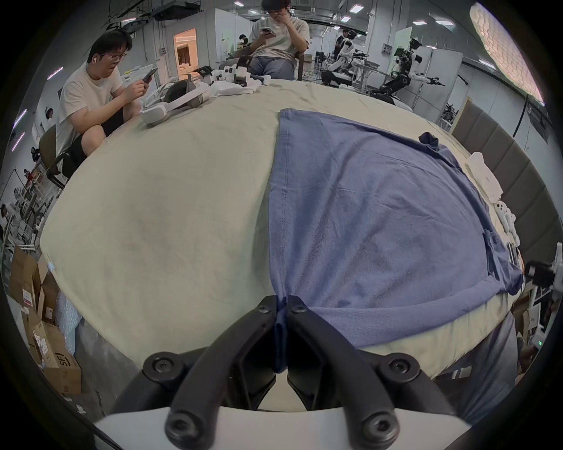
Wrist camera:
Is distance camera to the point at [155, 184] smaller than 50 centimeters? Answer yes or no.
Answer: Yes.
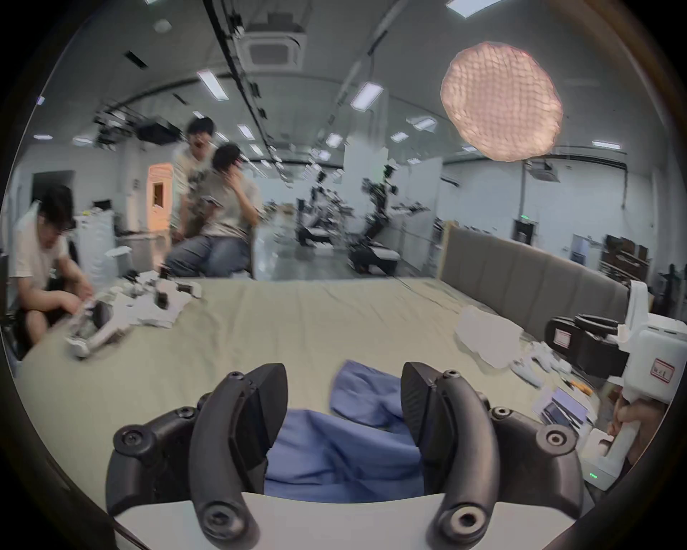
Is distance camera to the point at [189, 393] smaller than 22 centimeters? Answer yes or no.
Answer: No.
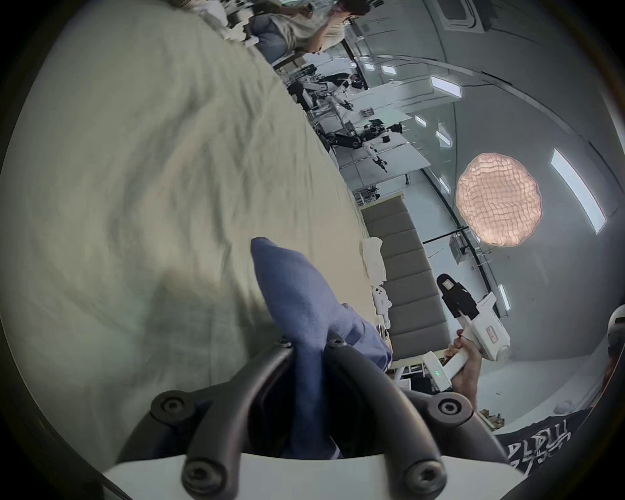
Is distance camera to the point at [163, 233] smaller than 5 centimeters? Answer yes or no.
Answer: No.
